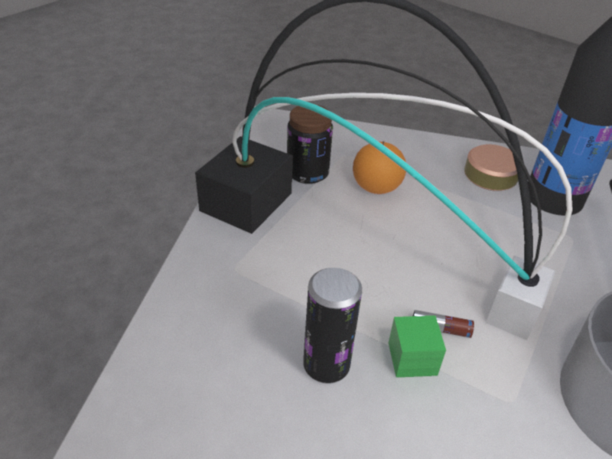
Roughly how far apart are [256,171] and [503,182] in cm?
38.2

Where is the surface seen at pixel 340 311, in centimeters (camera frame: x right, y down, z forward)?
(3.2, 7.8, 55.7)

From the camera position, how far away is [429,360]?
634 millimetres

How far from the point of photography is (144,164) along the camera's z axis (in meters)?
2.27

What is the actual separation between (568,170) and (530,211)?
197 millimetres

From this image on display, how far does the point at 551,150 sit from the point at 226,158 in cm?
45.9

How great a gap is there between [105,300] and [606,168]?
1.38 metres

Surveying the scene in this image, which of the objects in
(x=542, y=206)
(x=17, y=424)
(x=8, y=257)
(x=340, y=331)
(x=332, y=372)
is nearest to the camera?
(x=340, y=331)

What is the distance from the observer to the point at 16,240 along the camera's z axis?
1928 millimetres

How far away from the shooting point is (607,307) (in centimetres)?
64.8

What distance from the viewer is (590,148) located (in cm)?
79.4

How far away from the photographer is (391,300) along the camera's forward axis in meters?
0.73

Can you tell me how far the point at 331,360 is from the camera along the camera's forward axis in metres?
0.61

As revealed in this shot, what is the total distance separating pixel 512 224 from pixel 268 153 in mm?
369

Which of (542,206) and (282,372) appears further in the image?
(542,206)

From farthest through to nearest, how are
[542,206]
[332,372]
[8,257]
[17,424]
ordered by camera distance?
[8,257] > [17,424] > [542,206] > [332,372]

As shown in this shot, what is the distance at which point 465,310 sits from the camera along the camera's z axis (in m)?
0.73

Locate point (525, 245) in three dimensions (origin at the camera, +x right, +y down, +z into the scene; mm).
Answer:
(254, 18, 680)

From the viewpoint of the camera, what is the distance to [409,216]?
0.86 meters

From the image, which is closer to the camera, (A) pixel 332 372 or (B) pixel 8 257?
(A) pixel 332 372

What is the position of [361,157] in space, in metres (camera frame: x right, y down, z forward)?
(0.081, -0.104, 0.857)

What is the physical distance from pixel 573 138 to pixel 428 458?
18.70 inches

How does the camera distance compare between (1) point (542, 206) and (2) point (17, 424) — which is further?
(2) point (17, 424)
